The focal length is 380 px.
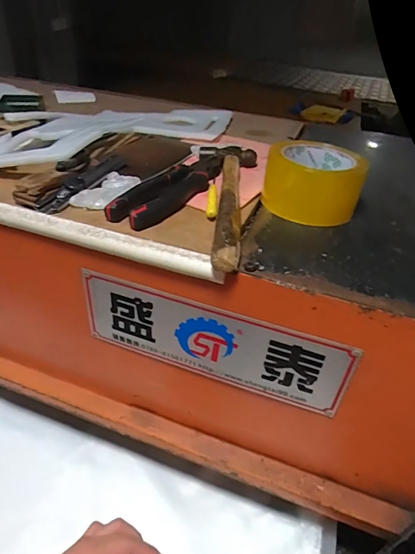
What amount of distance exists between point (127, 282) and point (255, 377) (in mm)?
161

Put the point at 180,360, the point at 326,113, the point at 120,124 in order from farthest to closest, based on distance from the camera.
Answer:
the point at 326,113 > the point at 120,124 > the point at 180,360

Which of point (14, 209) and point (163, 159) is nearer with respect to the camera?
point (14, 209)

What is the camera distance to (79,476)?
544 millimetres

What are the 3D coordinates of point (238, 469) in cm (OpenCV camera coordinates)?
(3.7, 23.2, 45.5)

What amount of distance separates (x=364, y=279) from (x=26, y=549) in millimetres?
534

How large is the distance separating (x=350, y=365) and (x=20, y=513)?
18.94 inches

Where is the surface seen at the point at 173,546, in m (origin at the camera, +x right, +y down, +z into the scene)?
(-0.044, 0.353, 0.494)

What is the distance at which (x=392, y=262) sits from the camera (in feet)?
1.162

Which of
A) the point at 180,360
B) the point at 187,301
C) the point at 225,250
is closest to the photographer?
the point at 225,250

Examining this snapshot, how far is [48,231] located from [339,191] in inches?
11.58

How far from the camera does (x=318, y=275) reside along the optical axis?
32.9 cm

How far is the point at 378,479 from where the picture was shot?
0.411 meters

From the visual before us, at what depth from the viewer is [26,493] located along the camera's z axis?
52.4 cm

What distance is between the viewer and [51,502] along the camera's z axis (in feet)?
1.714

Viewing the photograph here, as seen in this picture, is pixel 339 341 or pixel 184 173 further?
pixel 184 173

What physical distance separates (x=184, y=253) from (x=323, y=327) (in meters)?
0.138

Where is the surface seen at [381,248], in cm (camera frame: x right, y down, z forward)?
(17.3, -2.8, 37.3)

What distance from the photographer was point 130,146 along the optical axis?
0.542 m

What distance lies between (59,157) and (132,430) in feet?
1.144

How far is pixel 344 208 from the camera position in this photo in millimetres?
398

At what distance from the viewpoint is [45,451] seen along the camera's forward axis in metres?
0.560

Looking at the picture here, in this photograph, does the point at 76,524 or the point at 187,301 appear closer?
the point at 187,301
